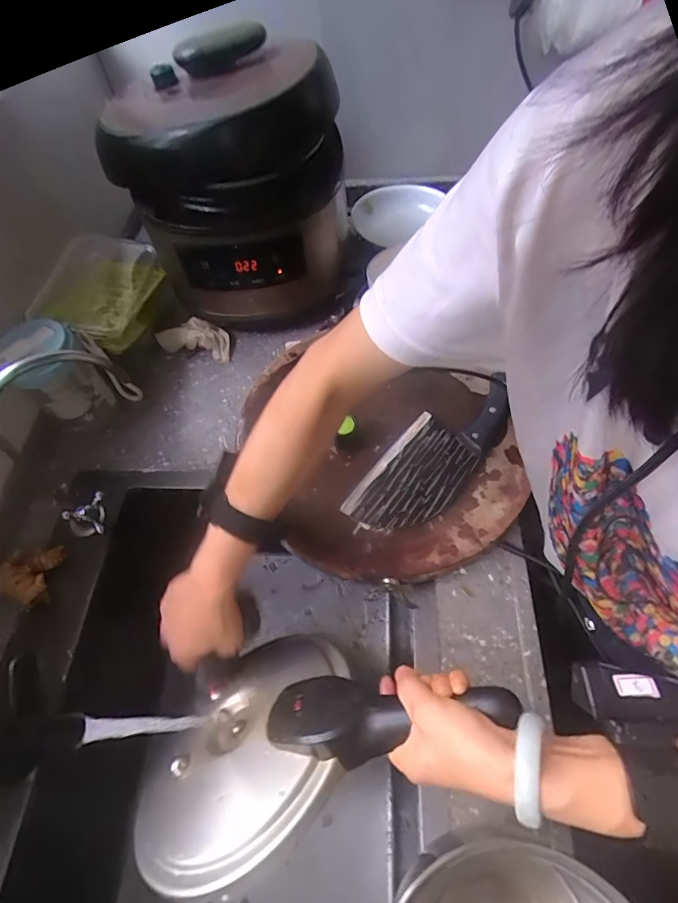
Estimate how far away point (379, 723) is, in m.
0.333
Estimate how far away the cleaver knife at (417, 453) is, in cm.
50.0
